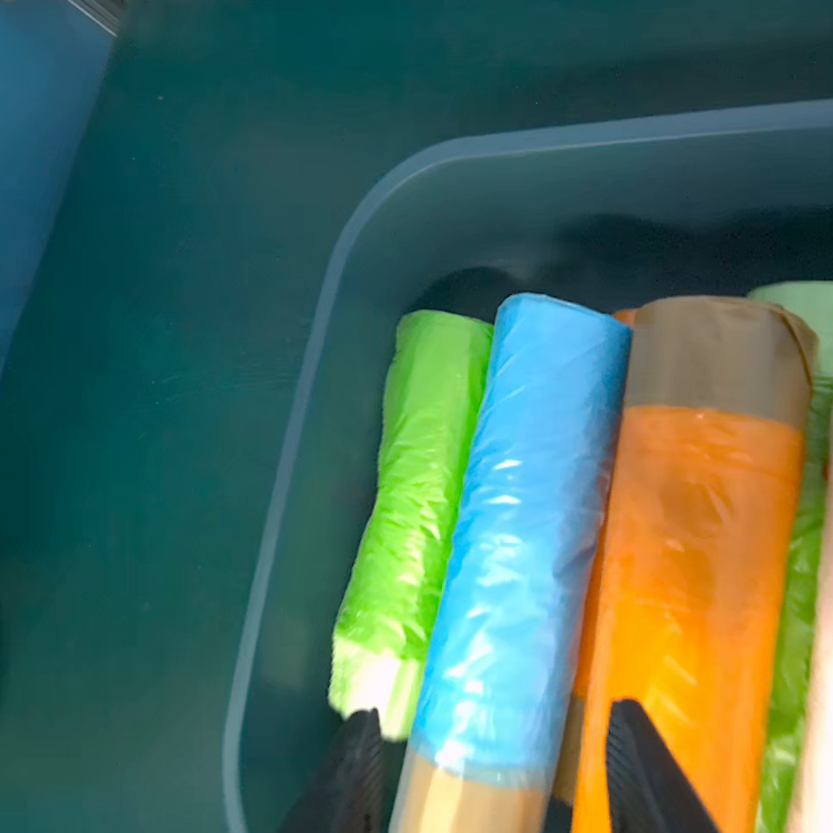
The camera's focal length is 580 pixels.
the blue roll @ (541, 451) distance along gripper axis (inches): 2.8
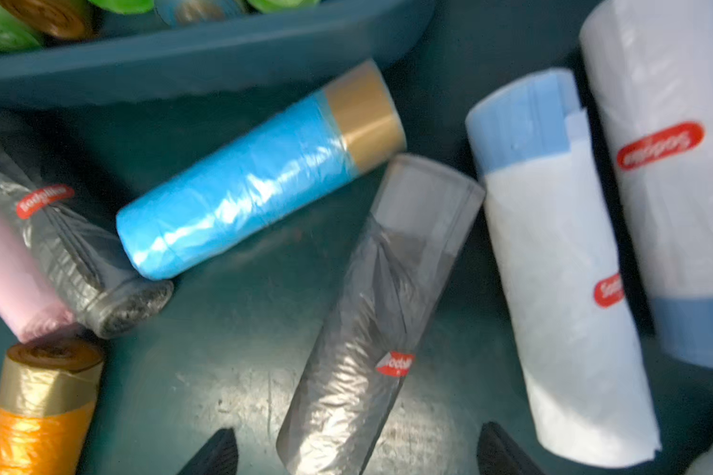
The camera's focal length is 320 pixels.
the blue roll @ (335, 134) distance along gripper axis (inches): 3.8
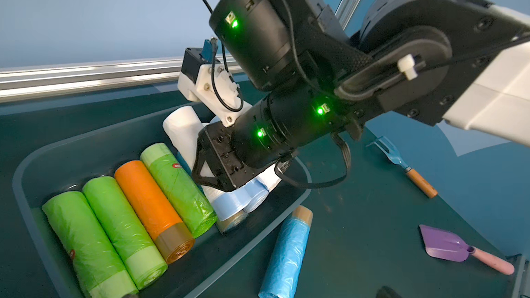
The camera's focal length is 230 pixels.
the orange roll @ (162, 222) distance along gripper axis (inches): 6.7
